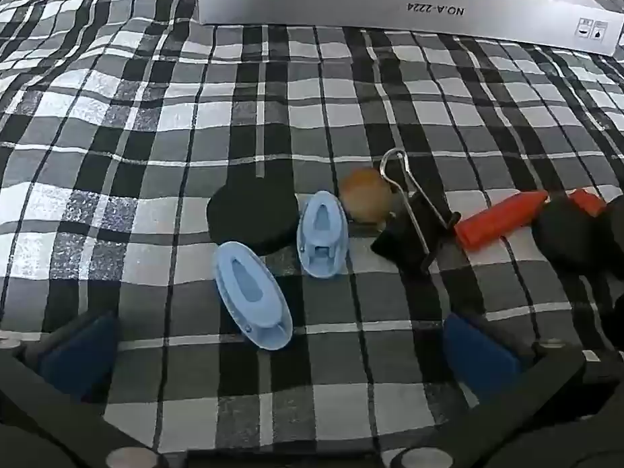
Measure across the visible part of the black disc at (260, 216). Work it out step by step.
Actual span ≈ 3.3 cm
Edges: (206, 216), (298, 216)
Span in pixels = 298 − 206 = 92 px
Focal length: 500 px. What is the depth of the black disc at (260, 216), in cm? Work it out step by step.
Distance = focal length × actual span ÷ span in pixels = 500 × 3.3 ÷ 92 = 17.9 cm
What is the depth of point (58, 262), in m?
0.165
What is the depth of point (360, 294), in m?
0.163
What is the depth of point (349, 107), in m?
0.241
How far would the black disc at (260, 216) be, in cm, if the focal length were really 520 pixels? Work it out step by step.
Distance = focal length × actual span ÷ span in pixels = 520 × 3.3 ÷ 92 = 18.7 cm
